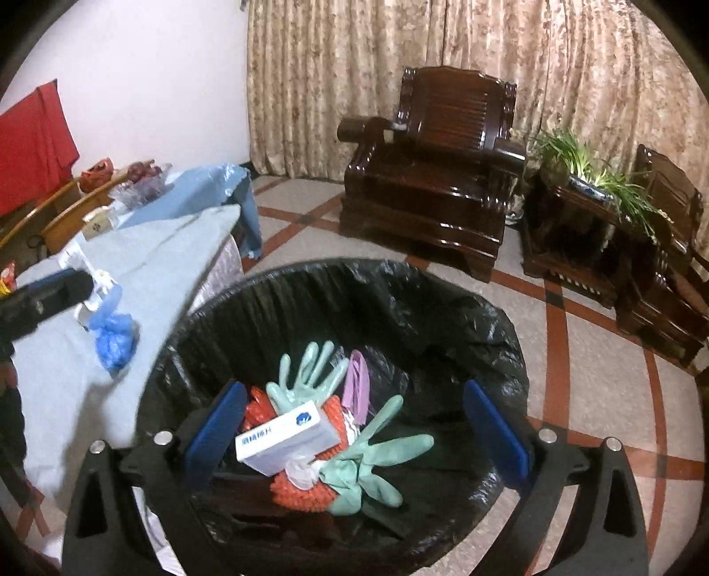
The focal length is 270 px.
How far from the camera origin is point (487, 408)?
83mm

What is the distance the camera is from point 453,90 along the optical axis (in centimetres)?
116.9

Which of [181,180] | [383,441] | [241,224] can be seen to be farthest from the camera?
[241,224]

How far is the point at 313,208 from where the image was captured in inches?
66.52

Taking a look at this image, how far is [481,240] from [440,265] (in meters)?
0.246

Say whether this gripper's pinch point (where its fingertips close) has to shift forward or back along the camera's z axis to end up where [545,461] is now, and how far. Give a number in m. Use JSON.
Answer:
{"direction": "back", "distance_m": 0.079}

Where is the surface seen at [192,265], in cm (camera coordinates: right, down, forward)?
(-24.6, -5.6, 35.8)

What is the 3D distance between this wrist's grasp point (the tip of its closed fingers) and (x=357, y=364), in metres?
0.217

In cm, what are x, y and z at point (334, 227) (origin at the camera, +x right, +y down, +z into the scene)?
(-11.6, -42.1, 149.2)

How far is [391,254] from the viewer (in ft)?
4.206

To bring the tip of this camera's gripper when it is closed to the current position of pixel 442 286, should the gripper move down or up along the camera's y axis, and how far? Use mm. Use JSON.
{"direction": "up", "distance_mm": 54}

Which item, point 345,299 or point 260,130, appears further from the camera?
point 260,130

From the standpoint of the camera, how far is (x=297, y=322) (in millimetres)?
341

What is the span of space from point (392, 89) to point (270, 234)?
1302 millimetres

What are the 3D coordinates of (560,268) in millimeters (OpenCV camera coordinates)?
(1041, -172, 1080)

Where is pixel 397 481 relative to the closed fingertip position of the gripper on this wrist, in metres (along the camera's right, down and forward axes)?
(0.036, 0.120, 0.068)

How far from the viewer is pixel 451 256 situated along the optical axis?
127.8 cm

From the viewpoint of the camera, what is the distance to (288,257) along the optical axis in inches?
50.16

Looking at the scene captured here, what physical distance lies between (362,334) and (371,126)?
3.607 ft

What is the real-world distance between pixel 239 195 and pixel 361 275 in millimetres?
929

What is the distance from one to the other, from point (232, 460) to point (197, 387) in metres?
0.089

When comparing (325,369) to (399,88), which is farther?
(399,88)

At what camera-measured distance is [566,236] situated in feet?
3.797

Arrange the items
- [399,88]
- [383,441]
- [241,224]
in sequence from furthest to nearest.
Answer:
[399,88] → [241,224] → [383,441]

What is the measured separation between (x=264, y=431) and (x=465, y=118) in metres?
1.716

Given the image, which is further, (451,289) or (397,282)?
(397,282)

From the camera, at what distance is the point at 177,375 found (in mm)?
213
